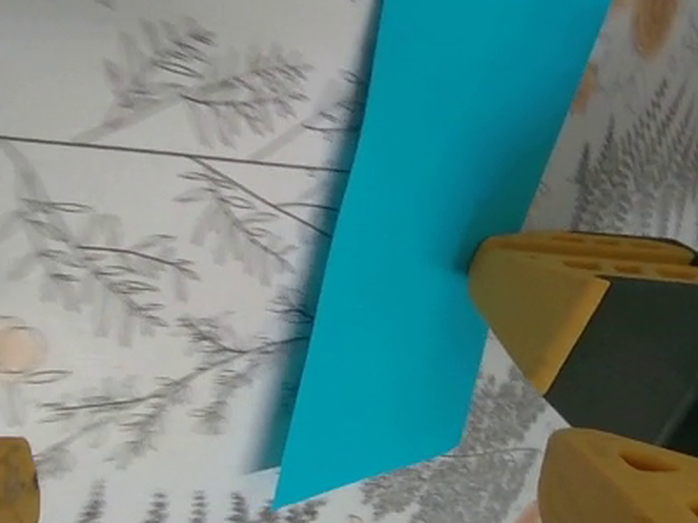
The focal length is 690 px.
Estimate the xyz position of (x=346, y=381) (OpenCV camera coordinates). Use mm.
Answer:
(-1, 33, 193)

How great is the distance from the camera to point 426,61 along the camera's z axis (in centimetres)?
17.4

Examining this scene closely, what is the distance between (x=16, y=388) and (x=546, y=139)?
0.176 meters

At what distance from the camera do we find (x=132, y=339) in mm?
138

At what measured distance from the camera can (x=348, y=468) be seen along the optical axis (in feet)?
0.684

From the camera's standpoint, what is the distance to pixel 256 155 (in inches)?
5.75

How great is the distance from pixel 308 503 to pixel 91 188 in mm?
123

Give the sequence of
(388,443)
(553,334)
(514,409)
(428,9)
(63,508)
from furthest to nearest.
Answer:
(514,409)
(388,443)
(553,334)
(428,9)
(63,508)

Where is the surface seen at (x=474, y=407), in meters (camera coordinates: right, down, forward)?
(0.046, 0.053, 0.262)

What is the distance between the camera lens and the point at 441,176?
0.194 m

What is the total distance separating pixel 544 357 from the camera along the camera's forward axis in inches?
7.50

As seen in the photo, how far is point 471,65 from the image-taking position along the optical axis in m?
0.187

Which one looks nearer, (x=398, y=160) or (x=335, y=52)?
(x=335, y=52)

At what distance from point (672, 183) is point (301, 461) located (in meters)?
0.238

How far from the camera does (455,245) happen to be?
0.210 metres

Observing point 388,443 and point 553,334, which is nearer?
point 553,334

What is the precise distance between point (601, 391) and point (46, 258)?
0.467ft
